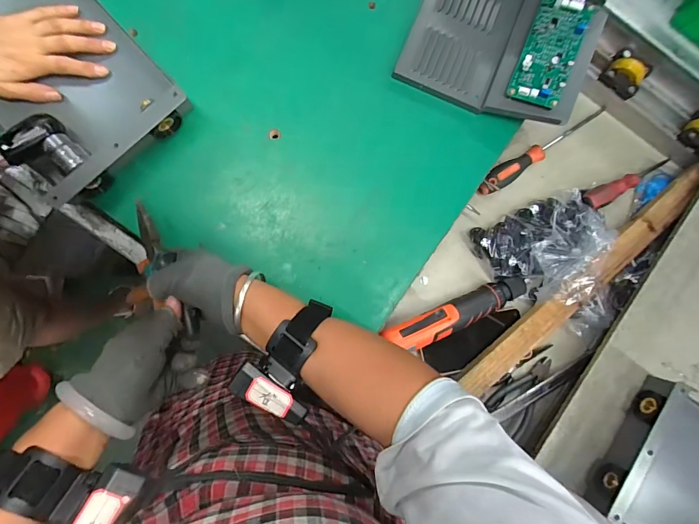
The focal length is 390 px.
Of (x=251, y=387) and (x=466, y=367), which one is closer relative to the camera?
(x=251, y=387)

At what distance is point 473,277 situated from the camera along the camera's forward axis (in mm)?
568

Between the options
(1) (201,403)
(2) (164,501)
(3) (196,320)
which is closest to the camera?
(2) (164,501)

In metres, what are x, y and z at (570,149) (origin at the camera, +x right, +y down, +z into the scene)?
(0.336, -0.172, 0.589)

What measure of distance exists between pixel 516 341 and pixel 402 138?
1.029 feet

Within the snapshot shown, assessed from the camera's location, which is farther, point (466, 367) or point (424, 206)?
point (466, 367)

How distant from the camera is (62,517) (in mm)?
268

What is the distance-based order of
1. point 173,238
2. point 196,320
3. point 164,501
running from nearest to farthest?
point 164,501 → point 196,320 → point 173,238

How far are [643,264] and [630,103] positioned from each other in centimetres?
24.3

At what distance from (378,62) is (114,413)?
463 millimetres

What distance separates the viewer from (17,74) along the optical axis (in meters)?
0.436

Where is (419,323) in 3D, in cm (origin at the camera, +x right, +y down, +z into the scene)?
(9.2, 8.0, 50.7)

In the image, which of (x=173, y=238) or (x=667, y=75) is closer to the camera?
(x=173, y=238)

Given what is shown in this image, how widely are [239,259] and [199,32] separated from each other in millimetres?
288

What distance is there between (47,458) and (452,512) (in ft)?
0.889

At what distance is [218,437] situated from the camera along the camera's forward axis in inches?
14.98

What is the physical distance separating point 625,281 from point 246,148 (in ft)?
1.823

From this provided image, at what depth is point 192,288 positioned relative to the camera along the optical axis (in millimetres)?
332

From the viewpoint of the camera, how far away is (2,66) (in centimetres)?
43.1

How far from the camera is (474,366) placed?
53.6 cm

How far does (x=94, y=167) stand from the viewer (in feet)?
1.311

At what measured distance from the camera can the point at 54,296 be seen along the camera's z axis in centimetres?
111.4

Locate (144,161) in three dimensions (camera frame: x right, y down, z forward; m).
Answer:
(-0.241, -0.118, 0.456)
